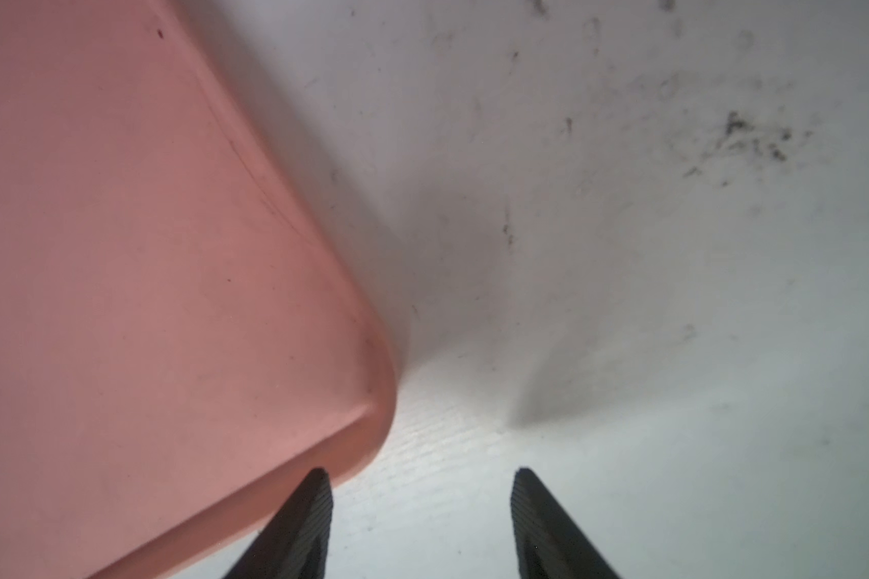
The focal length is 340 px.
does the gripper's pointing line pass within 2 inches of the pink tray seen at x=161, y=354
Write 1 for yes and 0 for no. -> 0
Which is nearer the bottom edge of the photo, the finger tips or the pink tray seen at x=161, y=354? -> The finger tips are nearer the bottom of the photo than the pink tray seen at x=161, y=354.
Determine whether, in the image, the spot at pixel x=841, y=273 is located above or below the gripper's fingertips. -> The spot at pixel x=841, y=273 appears above the gripper's fingertips in the image.
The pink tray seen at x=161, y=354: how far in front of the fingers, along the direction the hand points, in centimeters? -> Roughly 3.2 centimeters ahead of the tips.
